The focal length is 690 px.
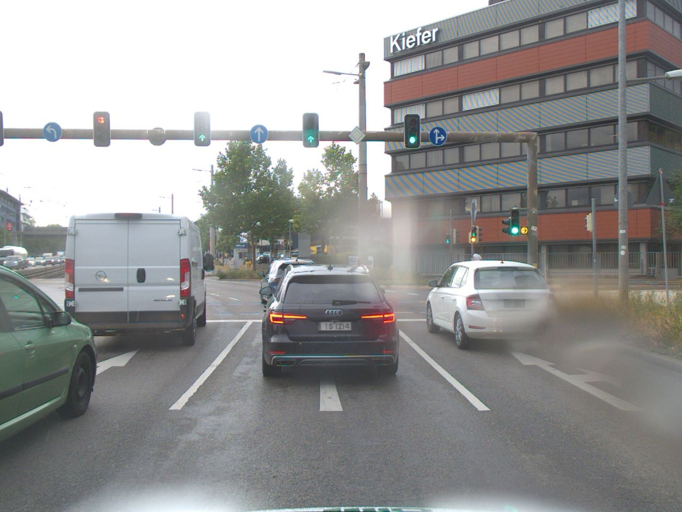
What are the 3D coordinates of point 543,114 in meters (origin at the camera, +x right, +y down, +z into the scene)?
(14.98, -9.94, 50.83)

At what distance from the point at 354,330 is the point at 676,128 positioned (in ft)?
163

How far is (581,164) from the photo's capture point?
48757 millimetres

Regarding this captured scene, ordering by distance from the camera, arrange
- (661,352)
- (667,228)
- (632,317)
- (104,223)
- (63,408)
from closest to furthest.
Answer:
(63,408), (661,352), (104,223), (632,317), (667,228)

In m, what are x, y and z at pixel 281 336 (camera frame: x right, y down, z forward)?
(-0.69, 0.89, 7.99)

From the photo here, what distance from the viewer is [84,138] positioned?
21785 mm

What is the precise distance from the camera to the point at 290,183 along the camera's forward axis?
5459cm

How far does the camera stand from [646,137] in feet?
151

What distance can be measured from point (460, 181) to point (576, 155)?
32.6ft

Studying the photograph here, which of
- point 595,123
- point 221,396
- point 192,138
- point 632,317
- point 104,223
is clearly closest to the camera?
point 221,396

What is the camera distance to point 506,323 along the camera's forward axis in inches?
437

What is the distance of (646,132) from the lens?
152 ft

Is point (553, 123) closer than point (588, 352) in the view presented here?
No

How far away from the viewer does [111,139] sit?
2162 centimetres

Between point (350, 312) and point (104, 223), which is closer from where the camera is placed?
point (350, 312)

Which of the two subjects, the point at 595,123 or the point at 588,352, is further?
the point at 595,123

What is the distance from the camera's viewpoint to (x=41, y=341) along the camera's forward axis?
558 centimetres

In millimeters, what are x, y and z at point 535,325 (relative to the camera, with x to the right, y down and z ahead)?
(3132, 1070, 11103)

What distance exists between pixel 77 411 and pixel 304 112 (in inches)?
656

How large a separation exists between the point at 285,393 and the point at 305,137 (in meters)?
14.9

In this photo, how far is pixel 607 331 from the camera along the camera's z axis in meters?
12.8

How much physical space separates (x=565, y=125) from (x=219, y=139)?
113 feet

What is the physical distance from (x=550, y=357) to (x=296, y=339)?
4929 mm
